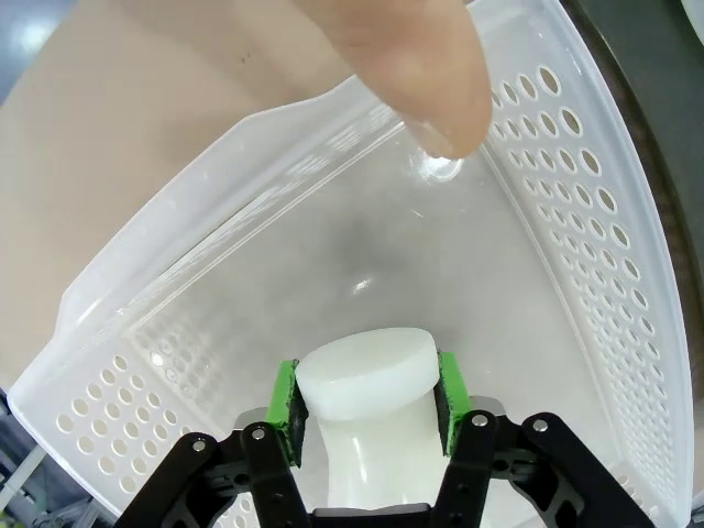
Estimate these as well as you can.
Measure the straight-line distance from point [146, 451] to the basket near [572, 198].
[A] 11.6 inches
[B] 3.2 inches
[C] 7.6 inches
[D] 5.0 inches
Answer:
C
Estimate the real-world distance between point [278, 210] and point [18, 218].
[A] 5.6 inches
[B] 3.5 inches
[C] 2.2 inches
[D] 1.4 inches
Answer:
A
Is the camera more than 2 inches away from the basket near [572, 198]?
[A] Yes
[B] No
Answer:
A
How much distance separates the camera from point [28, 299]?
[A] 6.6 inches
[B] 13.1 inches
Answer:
A
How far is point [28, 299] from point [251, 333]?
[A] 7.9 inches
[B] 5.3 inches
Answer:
B
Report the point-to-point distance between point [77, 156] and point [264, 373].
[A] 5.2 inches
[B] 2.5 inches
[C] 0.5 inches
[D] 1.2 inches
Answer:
A
